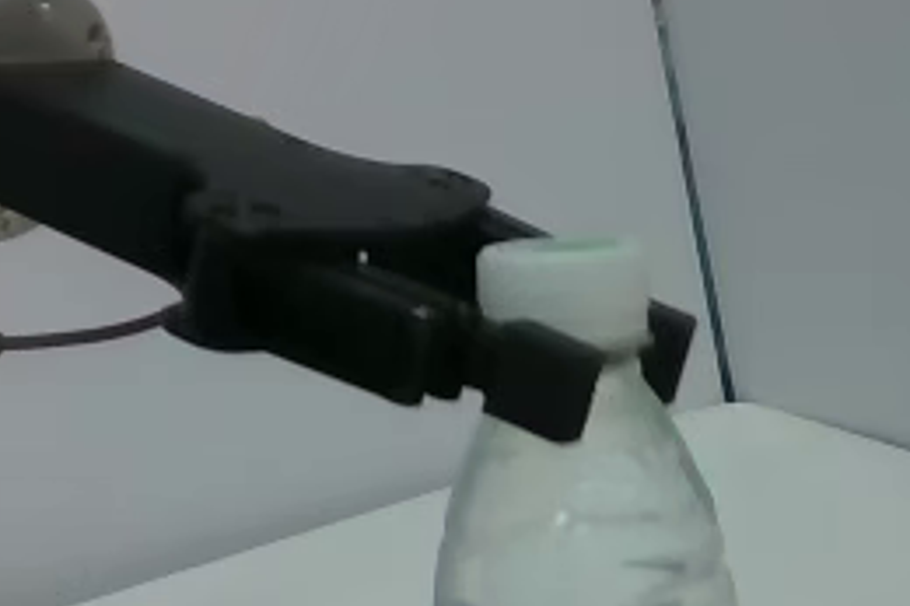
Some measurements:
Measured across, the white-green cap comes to 18mm.
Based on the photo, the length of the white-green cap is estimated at 31mm.
